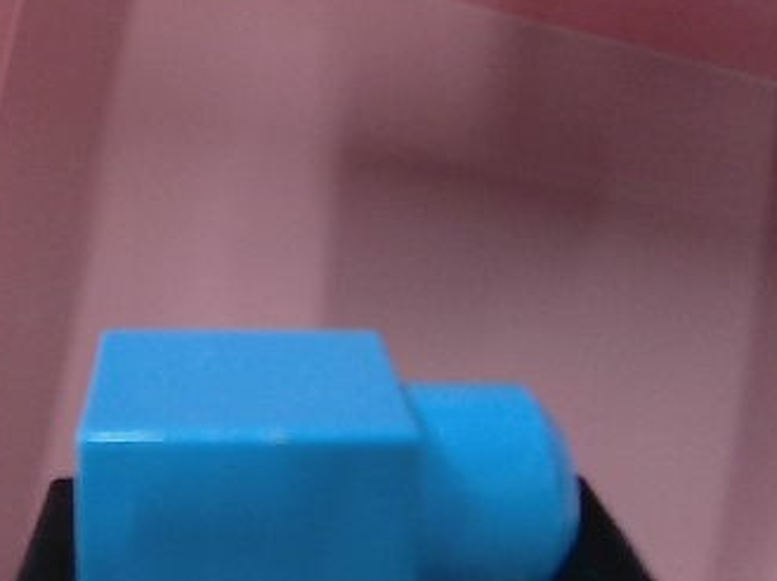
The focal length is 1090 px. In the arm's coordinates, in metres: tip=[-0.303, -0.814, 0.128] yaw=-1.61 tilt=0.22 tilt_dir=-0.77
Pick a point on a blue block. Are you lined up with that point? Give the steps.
Blue block: pixel (246, 492)
Where the gripper would land: (329, 522)
Error right in the picture ≈ -0.019 m
Error up in the picture ≈ 0.016 m
Picture right, in the arm's axes = (cos(yaw), sin(yaw)) = (cos(-1.61), sin(-1.61)) = (-0.039, -0.999)
Picture up, in the arm's axes = (-sin(yaw), cos(yaw)) = (0.999, -0.039)
Move = error right × picture right + error up × picture up = -0.019 × (-0.039, -0.999) + 0.016 × (0.999, -0.039) = (0.017, 0.018) m
Target = tip + move = (-0.303, -0.814) + (0.017, 0.018) = (-0.286, -0.796) m
Distance to move = √(0.017² + 0.018²) = 0.025 m
Lined up (within 0.02 m)? 0.025 ≥ 0.02, so no
